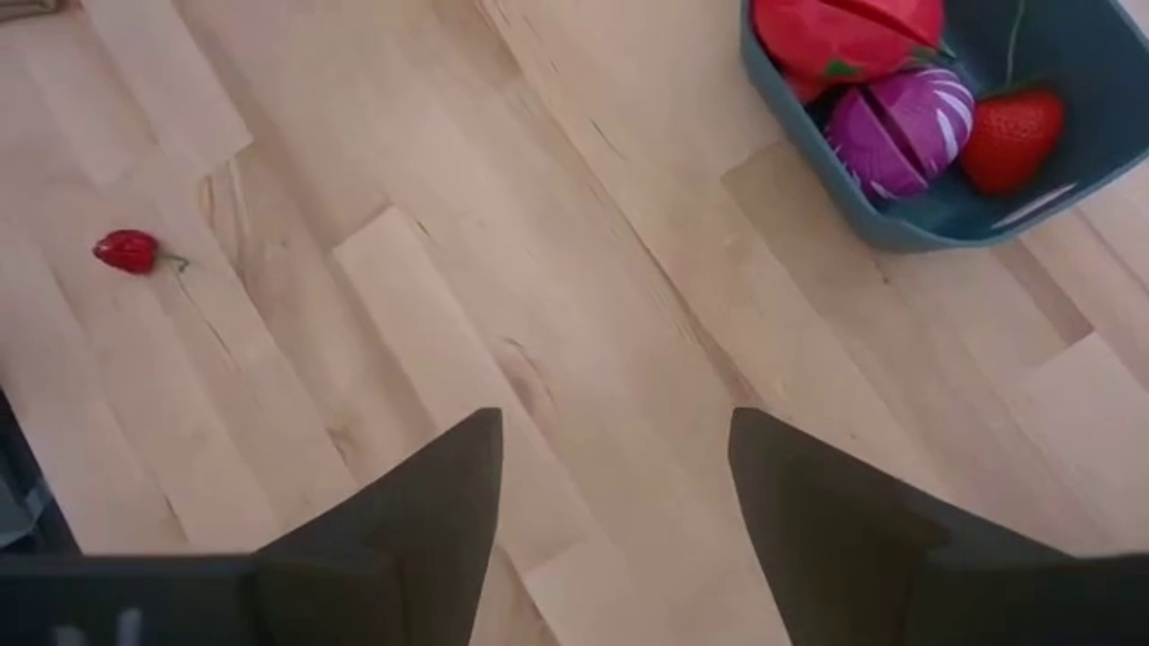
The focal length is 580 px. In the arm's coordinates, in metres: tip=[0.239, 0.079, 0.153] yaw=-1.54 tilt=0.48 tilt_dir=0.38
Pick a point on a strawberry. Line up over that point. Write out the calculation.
Strawberry: pixel (1018, 117)
Going straight down, the gripper lands at: (656, 398)
Gap right in the image ≈ 0.144 m
Gap up in the image ≈ 0.112 m
Image right, in the arm's axes = (cos(yaw), sin(yaw)) = (cos(-1.54), sin(-1.54)) = (0.031, -1.000)
Image up, in the arm's axes = (-sin(yaw), cos(yaw)) = (1.000, 0.031)
Move = gap right · image right + gap up · image up = 0.144 · (0.031, -1.000) + 0.112 · (1.000, 0.031) = (0.116, -0.141) m
New position = tip + move = (0.239, 0.079) + (0.116, -0.141) = (0.355, -0.062) m
Distance to move = √(0.116² + (-0.141)²) = 0.183 m
Lined up before moving (within 0.02 m)? 0.183 ≥ 0.02, so no
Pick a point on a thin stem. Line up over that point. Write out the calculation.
Thin stem: pixel (1015, 36)
Going straight down, the gripper lands at: (656, 398)
Gap right in the image ≈ 0.149 m
Gap up in the image ≈ 0.149 m
Image right, in the arm's axes = (cos(yaw), sin(yaw)) = (cos(-1.54), sin(-1.54)) = (0.031, -1.000)
Image up, in the arm's axes = (-sin(yaw), cos(yaw)) = (1.000, 0.031)
Move = gap right · image right + gap up · image up = 0.149 · (0.031, -1.000) + 0.149 · (1.000, 0.031) = (0.154, -0.144) m
New position = tip + move = (0.239, 0.079) + (0.154, -0.144) = (0.393, -0.065) m
Distance to move = √(0.154² + (-0.144)²) = 0.211 m
Lined up before moving (within 0.02 m)? 0.211 ≥ 0.02, so no
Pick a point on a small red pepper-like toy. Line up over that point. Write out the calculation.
Small red pepper-like toy: pixel (130, 252)
Going straight down, the gripper lands at: (656, 398)
Gap right in the image ≈ -0.269 m
Gap up in the image ≈ 0.074 m
Image right, in the arm's axes = (cos(yaw), sin(yaw)) = (cos(-1.54), sin(-1.54)) = (0.031, -1.000)
Image up, in the arm's axes = (-sin(yaw), cos(yaw)) = (1.000, 0.031)
Move = gap right · image right + gap up · image up = -0.269 · (0.031, -1.000) + 0.074 · (1.000, 0.031) = (0.066, 0.271) m
New position = tip + move = (0.239, 0.079) + (0.066, 0.271) = (0.305, 0.350) m
Distance to move = √(0.066² + 0.271²) = 0.279 m
Lined up before moving (within 0.02 m)? 0.279 ≥ 0.02, so no
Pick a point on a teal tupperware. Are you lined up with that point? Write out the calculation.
Teal tupperware: pixel (1083, 51)
Going straight down, the gripper lands at: (656, 398)
Gap right in the image ≈ 0.163 m
Gap up in the image ≈ 0.133 m
Image right, in the arm's axes = (cos(yaw), sin(yaw)) = (cos(-1.54), sin(-1.54)) = (0.031, -1.000)
Image up, in the arm's axes = (-sin(yaw), cos(yaw)) = (1.000, 0.031)
Move = gap right · image right + gap up · image up = 0.163 · (0.031, -1.000) + 0.133 · (1.000, 0.031) = (0.138, -0.159) m
New position = tip + move = (0.239, 0.079) + (0.138, -0.159) = (0.377, -0.080) m
Distance to move = √(0.138² + (-0.159)²) = 0.211 m
Lined up (within 0.02 m)? 0.211 ≥ 0.02, so no
